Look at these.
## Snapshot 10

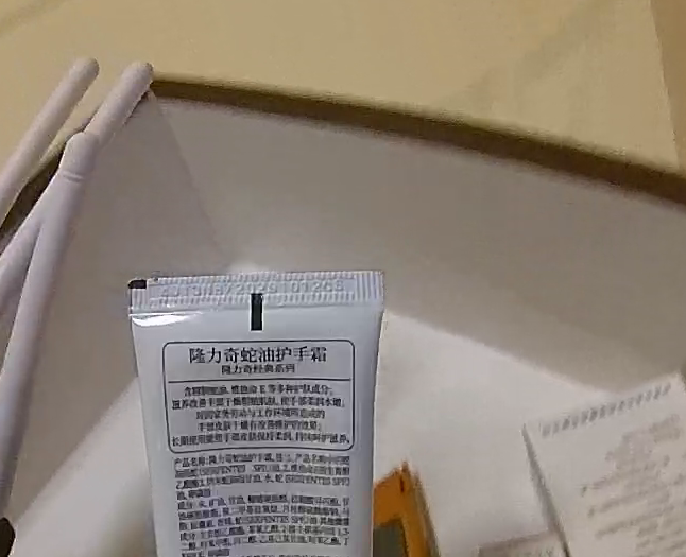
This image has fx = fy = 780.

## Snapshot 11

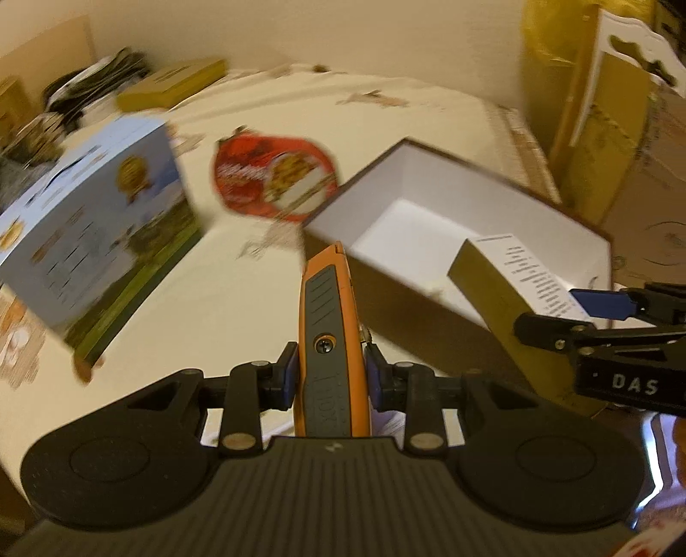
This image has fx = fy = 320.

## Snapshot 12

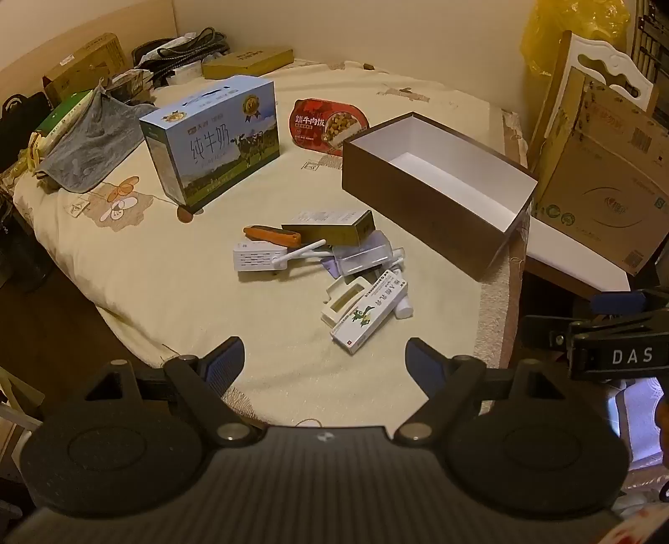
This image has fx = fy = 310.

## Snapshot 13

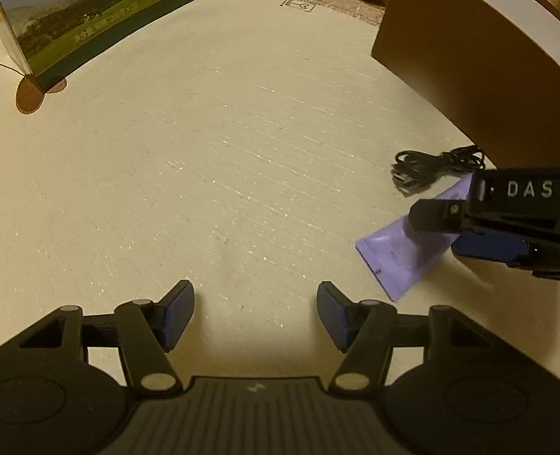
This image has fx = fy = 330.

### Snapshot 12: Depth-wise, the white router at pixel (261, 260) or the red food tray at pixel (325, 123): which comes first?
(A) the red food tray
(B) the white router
B

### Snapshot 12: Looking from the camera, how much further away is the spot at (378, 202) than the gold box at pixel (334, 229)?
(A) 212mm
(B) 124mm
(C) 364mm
B

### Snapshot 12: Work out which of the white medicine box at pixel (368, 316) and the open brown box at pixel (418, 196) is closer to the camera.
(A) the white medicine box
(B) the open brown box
A

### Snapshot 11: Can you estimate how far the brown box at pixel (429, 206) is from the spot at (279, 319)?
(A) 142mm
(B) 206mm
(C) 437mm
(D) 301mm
D

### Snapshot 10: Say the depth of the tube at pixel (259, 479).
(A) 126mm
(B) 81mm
A

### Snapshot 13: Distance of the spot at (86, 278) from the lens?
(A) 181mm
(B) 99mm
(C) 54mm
A

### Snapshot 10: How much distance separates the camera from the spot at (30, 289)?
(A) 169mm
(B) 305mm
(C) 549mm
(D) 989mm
A

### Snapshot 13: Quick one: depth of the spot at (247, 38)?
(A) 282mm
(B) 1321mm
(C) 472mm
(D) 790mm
A

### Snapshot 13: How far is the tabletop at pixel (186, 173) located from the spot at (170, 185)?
14mm

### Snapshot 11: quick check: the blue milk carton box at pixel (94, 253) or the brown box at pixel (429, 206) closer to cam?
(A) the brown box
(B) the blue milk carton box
B

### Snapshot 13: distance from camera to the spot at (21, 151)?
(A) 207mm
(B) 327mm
A

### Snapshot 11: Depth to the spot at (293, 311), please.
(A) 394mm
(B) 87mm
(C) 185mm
A

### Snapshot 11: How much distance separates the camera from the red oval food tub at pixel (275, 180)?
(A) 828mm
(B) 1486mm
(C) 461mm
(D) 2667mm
C

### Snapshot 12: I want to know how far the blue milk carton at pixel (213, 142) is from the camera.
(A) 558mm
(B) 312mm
A

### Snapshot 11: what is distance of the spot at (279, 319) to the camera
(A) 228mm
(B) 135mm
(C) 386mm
C

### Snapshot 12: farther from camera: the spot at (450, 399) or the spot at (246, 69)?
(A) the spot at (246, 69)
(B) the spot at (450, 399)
A

